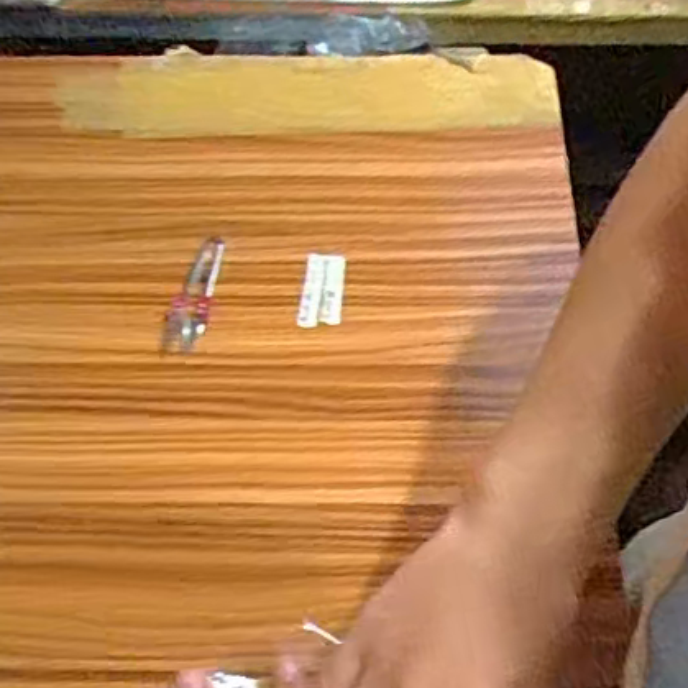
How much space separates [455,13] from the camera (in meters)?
0.82

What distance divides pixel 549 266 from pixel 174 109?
32.3 cm

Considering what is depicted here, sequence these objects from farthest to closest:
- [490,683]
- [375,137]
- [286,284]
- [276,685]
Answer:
[375,137] > [286,284] > [276,685] > [490,683]

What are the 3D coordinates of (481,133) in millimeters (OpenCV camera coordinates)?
(108, -164, 714)

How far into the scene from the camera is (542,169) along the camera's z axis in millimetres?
691

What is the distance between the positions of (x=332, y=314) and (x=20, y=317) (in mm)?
209

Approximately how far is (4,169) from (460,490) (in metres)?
0.43

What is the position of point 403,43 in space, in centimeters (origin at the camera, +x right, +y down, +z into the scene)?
(5.2, -26.1, 79.6)

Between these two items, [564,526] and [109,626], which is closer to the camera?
[564,526]

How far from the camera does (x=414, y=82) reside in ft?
2.47

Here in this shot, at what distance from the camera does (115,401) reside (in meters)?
0.58

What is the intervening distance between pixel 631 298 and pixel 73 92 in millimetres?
529

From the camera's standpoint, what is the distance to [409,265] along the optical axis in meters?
0.64

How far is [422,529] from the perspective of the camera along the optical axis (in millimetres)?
518

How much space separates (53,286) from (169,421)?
0.14m

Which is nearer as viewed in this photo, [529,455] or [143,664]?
[529,455]

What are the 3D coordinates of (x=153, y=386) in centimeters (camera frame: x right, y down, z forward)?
(-12.0, 2.7, 58.5)

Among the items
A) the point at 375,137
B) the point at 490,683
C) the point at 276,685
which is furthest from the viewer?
the point at 375,137

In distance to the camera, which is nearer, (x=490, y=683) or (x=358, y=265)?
(x=490, y=683)

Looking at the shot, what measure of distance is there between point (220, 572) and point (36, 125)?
16.46 inches

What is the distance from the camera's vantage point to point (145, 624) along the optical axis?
1.615 feet

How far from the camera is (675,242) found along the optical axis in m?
0.40

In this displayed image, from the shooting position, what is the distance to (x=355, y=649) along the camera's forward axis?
1.303ft
